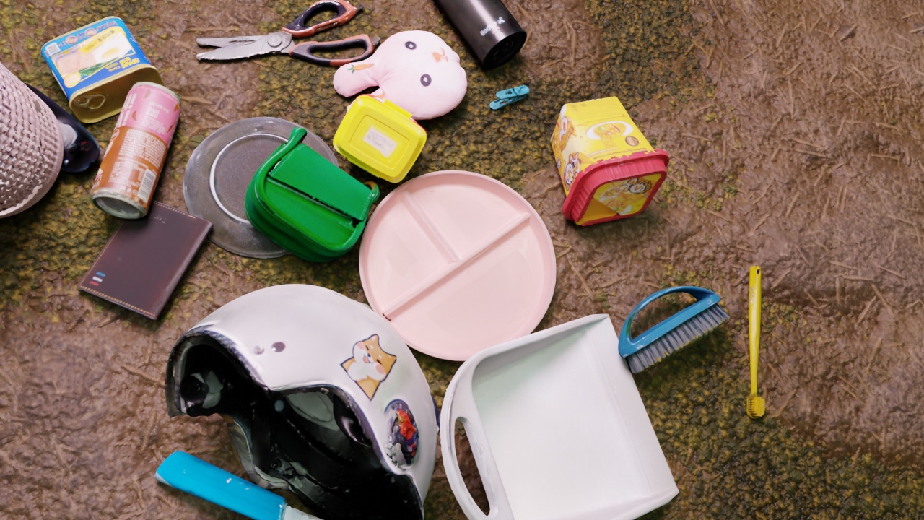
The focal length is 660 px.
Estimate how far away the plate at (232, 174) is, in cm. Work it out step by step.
Edge pixels: (287, 120), (216, 244)
Actual size ≈ 16.5 cm
Size in pixels = √((287 - 216)² + (244 - 120)²) = 143 px
Depth = focal length × actual size / size in pixels = 660 × 16.5 / 143 = 76.2 cm
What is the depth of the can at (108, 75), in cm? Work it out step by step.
Edge pixels: (74, 30), (118, 113)
Actual size ≈ 10.8 cm
Size in pixels = √((118 - 74)² + (113 - 30)²) = 94 px
Depth = focal length × actual size / size in pixels = 660 × 10.8 / 94 = 75.8 cm
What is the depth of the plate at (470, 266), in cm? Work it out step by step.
Edge pixels: (358, 266), (556, 266)
Actual size ≈ 23.1 cm
Size in pixels = 556 - 358 = 198 px
Depth = focal length × actual size / size in pixels = 660 × 23.1 / 198 = 77.0 cm
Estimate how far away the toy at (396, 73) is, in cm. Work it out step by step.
Edge pixels: (332, 80), (467, 80)
Actual size ≈ 16.7 cm
Size in pixels = 467 - 332 = 135 px
Depth = focal length × actual size / size in pixels = 660 × 16.7 / 135 = 81.6 cm
